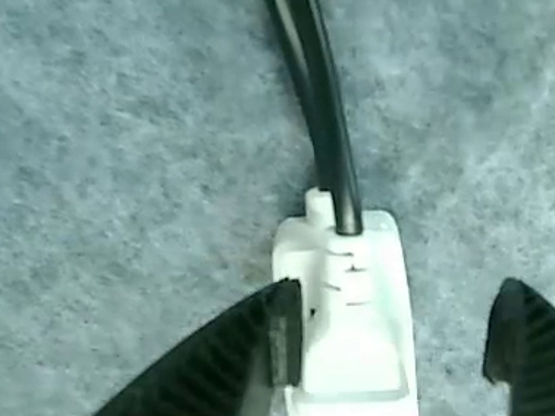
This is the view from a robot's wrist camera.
whats closer to the camera the spot at (306, 44) or the spot at (131, 312) The spot at (306, 44).
The spot at (69, 63) or the spot at (476, 412), which one's closer? The spot at (69, 63).
Report the point-to-point distance between the spot at (306, 44) and the spot at (69, 63). Around 0.049 m.
Distance of the spot at (178, 74) from the lens? Around 0.140 m.
From where this photo was taken, how far away is the spot at (226, 11)? Around 0.135 m.
Has the spot at (419, 125) got more than 0.06 m of space between it and the camera? Yes.
